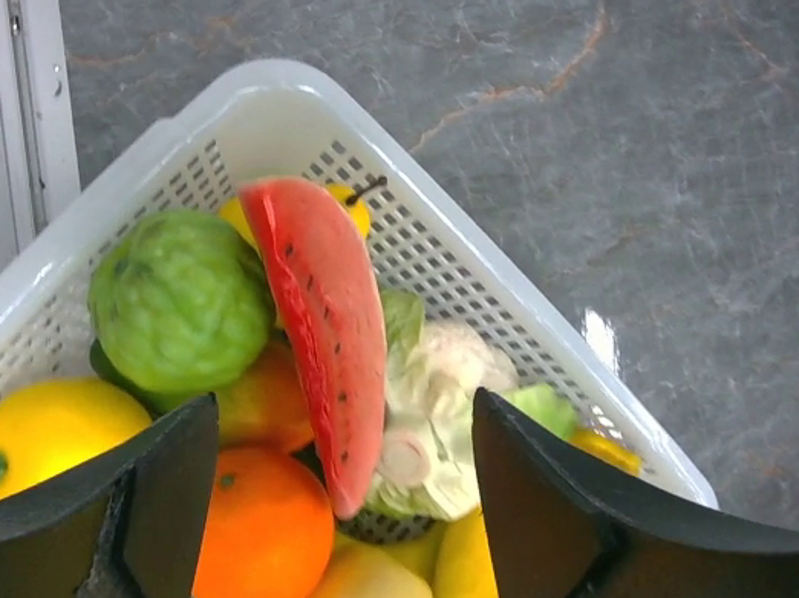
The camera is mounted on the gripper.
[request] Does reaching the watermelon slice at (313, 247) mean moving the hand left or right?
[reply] left
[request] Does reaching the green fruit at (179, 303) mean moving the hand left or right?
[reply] left
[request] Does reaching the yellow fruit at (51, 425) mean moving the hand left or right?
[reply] left
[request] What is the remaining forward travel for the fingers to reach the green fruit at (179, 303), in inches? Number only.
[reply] 2.7
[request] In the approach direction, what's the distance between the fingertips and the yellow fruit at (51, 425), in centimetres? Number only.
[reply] 4.5
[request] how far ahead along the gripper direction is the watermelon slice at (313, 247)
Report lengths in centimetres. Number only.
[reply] 8.7
